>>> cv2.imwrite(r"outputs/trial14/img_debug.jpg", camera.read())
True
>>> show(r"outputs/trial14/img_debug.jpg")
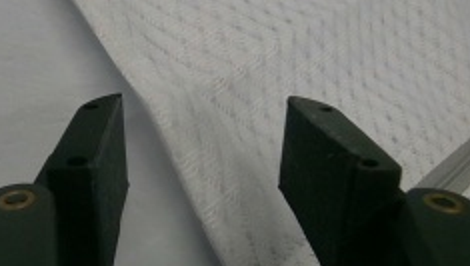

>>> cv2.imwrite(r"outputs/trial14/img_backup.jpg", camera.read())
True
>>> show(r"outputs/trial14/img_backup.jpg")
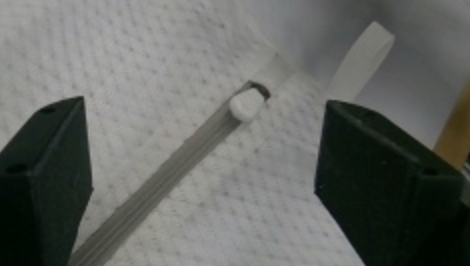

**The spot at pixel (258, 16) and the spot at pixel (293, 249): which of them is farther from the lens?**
The spot at pixel (258, 16)

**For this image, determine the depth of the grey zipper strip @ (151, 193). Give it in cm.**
15.7 cm

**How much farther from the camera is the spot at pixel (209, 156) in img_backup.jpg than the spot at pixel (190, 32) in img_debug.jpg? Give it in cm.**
4.0 cm

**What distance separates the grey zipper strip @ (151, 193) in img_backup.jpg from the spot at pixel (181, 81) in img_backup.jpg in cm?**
5.1 cm

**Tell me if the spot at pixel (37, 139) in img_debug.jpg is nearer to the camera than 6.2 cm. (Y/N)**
N

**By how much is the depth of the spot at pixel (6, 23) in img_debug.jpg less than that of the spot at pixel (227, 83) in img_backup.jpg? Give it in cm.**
8.0 cm

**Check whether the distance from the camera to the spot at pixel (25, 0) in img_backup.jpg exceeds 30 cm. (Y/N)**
N

